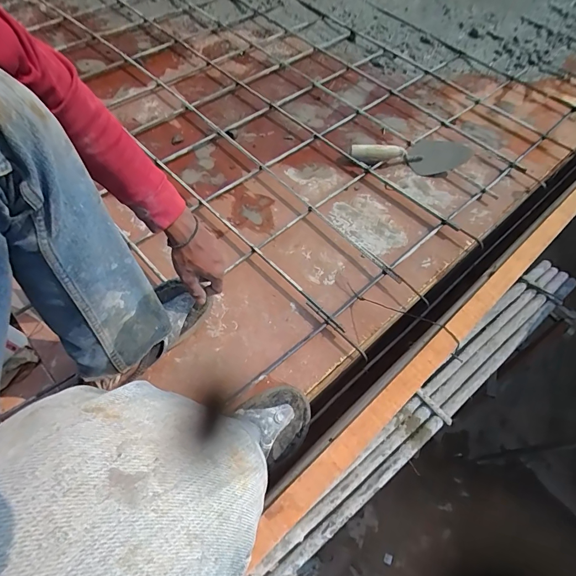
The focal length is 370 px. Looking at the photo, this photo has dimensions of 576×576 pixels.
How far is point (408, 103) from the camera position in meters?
1.073

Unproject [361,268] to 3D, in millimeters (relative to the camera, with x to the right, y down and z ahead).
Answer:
(161, -42, 797)

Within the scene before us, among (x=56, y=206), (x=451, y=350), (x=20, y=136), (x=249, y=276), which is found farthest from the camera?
(x=249, y=276)

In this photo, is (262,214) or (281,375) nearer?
(281,375)

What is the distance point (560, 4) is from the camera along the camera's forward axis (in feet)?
4.513

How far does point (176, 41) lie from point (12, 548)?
1.354m

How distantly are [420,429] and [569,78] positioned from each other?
164.6 centimetres

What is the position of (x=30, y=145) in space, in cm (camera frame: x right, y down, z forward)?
(-21.1, -11.6, 29.8)

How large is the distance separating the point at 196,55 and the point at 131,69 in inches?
7.71

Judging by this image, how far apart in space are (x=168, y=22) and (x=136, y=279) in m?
1.131

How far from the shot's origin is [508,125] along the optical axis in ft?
3.459

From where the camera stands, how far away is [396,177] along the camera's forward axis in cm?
92.9

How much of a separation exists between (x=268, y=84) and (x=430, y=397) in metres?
1.800

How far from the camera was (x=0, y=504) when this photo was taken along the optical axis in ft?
0.381

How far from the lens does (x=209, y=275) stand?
579mm

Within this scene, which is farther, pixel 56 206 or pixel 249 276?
pixel 249 276

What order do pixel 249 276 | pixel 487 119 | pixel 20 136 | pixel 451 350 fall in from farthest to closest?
pixel 487 119 > pixel 249 276 > pixel 451 350 > pixel 20 136

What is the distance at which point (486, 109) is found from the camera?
1.070m

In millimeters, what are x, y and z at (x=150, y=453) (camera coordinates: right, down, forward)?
(-53, 63, 140)

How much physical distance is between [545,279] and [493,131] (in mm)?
1799

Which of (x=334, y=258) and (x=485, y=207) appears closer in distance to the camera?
(x=334, y=258)

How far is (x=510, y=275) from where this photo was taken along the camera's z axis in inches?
25.24

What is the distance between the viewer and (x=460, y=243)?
840 millimetres
